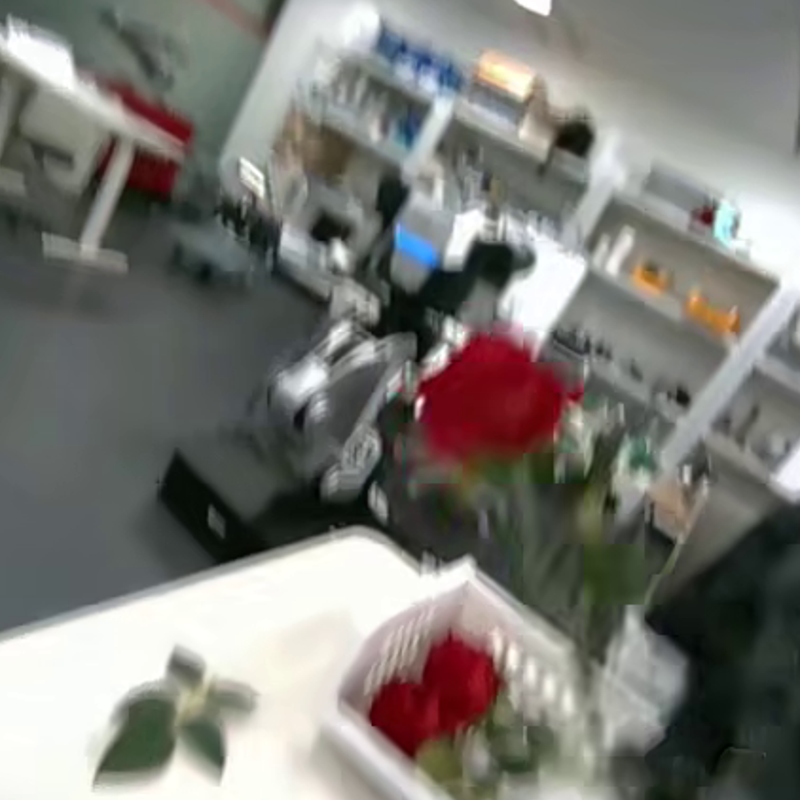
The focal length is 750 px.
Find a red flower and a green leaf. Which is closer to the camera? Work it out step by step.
Red flower: at (465, 683), depth ≈ 70.7 cm
Green leaf: at (145, 734), depth ≈ 57.0 cm
Compare the depths: 57.0 < 70.7
Closer to the camera: green leaf
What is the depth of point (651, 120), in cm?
561.9
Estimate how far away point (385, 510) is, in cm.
284.9
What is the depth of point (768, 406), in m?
5.049
